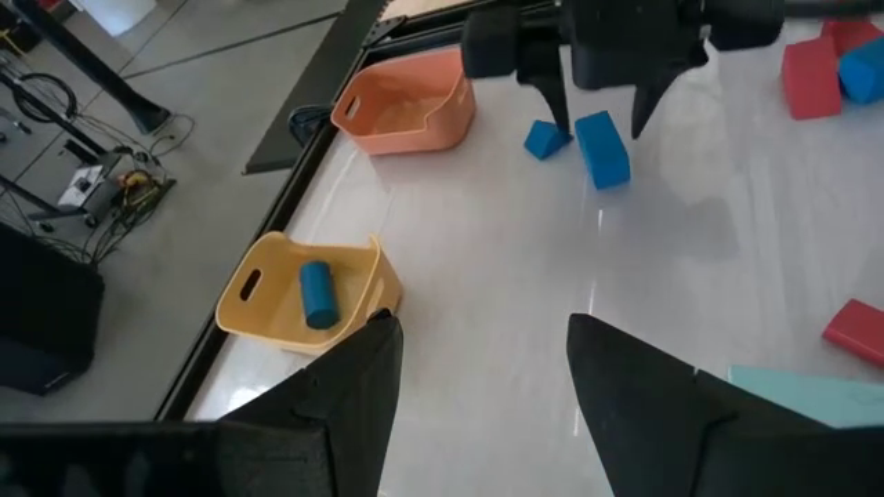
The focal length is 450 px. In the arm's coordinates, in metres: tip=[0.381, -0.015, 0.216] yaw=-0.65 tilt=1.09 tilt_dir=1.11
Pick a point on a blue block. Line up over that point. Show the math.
Blue block: at (605, 158)
Spot straight below the gripper: below the image
Gap right in the image ≈ 0.068 m
Gap up in the image ≈ 0.239 m
Image right, in the arm's axes = (cos(yaw), sin(yaw)) = (cos(-0.65), sin(-0.65)) = (0.796, -0.605)
Image up, in the arm's axes = (-sin(yaw), cos(yaw)) = (0.605, 0.796)
Move = gap right × image right + gap up × image up = 0.068 × (0.796, -0.605) + 0.239 × (0.605, 0.796) = (0.199, 0.149) m
Target = tip + move = (0.381, -0.015) + (0.199, 0.149) = (0.580, 0.134) m
Distance to move = √(0.199² + 0.149²) = 0.249 m
Lined up already (within 0.02 m)? 0.249 ≥ 0.02, so no
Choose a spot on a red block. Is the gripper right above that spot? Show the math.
Red block: at (811, 87)
Spot straight below the gripper: below the image
Gap right in the image ≈ 0.227 m
Gap up in the image ≈ 0.262 m
Image right, in the arm's axes = (cos(yaw), sin(yaw)) = (cos(-0.65), sin(-0.65)) = (0.796, -0.605)
Image up, in the arm's axes = (-sin(yaw), cos(yaw)) = (0.605, 0.796)
Move = gap right × image right + gap up × image up = 0.227 × (0.796, -0.605) + 0.262 × (0.605, 0.796) = (0.339, 0.071) m
Target = tip + move = (0.381, -0.015) + (0.339, 0.071) = (0.720, 0.056) m
Distance to move = √(0.339² + 0.071²) = 0.346 m
Lined up (within 0.02 m)? 0.346 ≥ 0.02, so no
